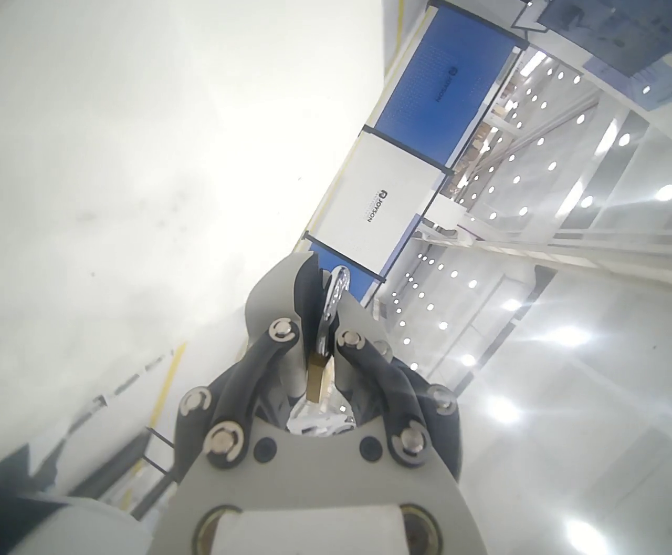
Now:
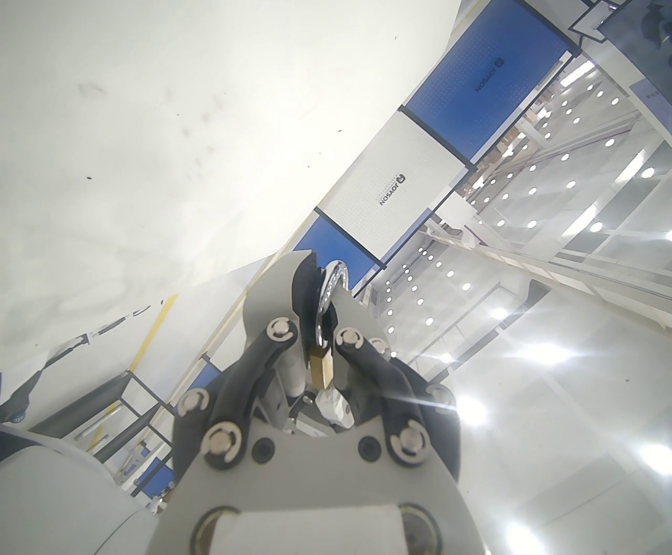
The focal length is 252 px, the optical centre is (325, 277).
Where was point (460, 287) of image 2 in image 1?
[467, 286]
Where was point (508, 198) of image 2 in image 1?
[495, 190]
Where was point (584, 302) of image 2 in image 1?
[592, 278]
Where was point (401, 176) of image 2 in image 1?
[383, 192]
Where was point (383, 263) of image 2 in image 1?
[382, 276]
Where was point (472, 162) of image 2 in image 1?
[447, 166]
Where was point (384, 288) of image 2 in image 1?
[391, 300]
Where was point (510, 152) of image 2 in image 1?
[487, 147]
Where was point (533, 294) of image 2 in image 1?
[541, 279]
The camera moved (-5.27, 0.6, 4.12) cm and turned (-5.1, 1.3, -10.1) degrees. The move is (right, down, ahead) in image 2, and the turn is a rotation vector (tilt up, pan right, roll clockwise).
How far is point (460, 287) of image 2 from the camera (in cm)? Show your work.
Same point in image 1: (467, 286)
Lens distortion: small
With the camera's turn undone = (467, 286) rotated by (5.1, -1.3, 10.1) degrees = (457, 288)
Shift in x = 457 − 460 = -3 px, too small to triangulate
Depth by eye ≈ 645.1 cm
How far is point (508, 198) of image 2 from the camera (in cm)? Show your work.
Same point in image 1: (495, 190)
Lens distortion: small
With the camera's turn undone = (495, 190) rotated by (5.1, -1.3, 10.1) degrees = (506, 197)
Shift in x = 506 − 508 = -2 px, too small to triangulate
Depth by eye ≈ 638.9 cm
